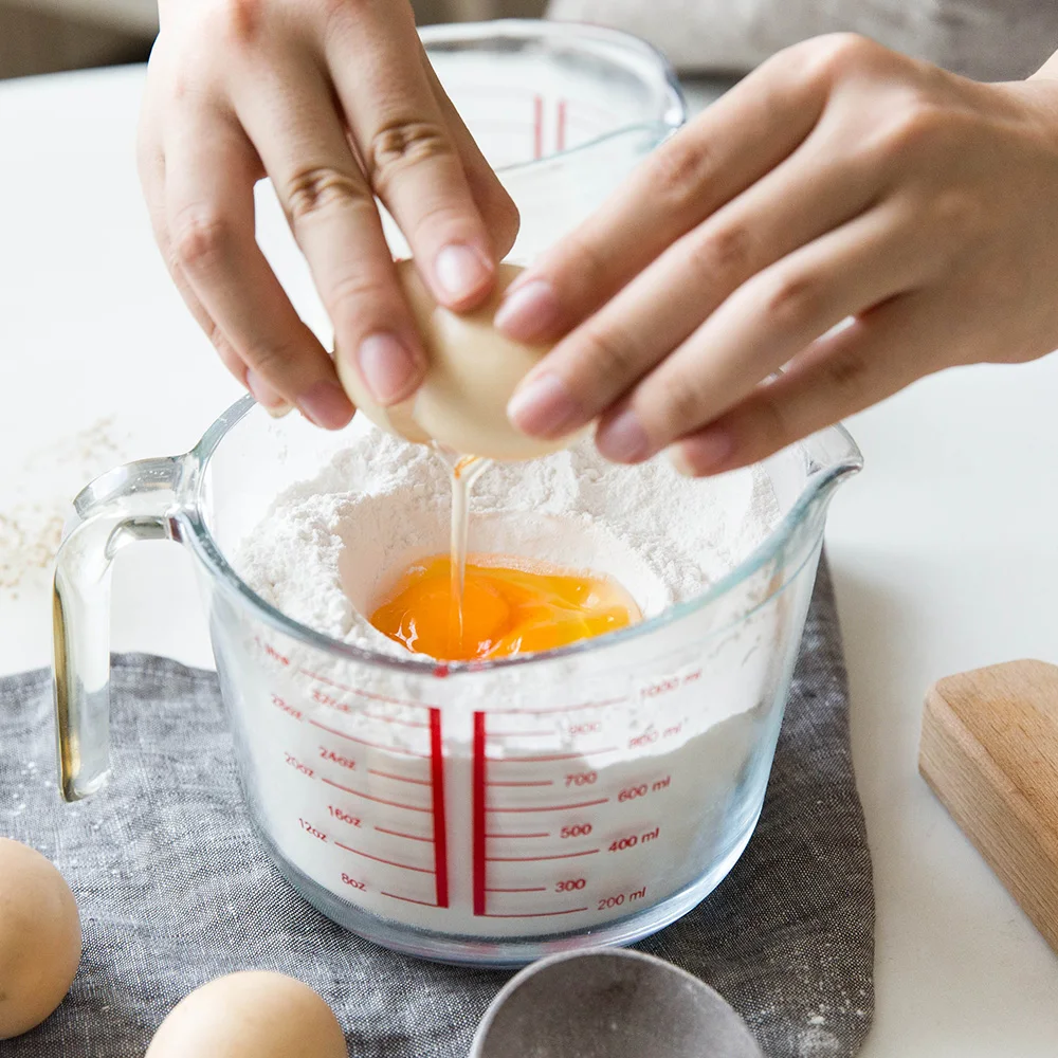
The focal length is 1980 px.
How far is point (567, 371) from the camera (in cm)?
39.2
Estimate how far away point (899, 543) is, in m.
0.586
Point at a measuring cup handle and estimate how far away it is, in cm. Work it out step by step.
Pixel: (90, 609)
Edge pixels: (65, 797), (128, 463)
Apparent span = sqrt((128 - 65)**2 + (797 - 463)**2) = 340 px
Actual span ~ 7.9 cm
Distance from the camera = focal length * actual span / apparent span = 1980 * 7.9 / 340 = 46.0 cm
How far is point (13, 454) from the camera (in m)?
0.627
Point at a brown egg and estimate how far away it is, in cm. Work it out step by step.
Pixel: (459, 379)
Edge pixels: (398, 262), (504, 457)
Apparent span = sqrt((504 - 398)**2 + (457 - 262)**2) = 222 px
Actual span ~ 4.6 cm
Distance from the camera = focal length * actual span / apparent span = 1980 * 4.6 / 222 = 41.0 cm
